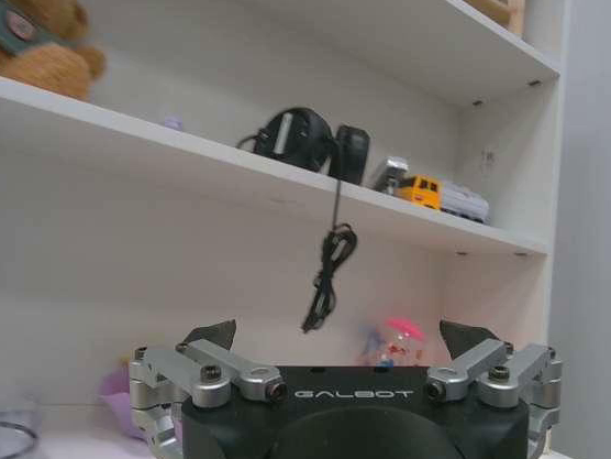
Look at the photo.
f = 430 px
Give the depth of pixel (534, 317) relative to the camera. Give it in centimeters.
roughly 75.2 centimeters

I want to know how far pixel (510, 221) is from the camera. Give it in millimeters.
roughly 829 millimeters

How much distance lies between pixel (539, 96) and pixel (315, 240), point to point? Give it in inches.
roughly 20.6 inches

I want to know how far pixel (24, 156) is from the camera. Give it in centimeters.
roughly 57.6 centimeters

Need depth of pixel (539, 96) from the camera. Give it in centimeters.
roughly 82.5 centimeters

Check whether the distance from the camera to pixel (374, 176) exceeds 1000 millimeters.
no

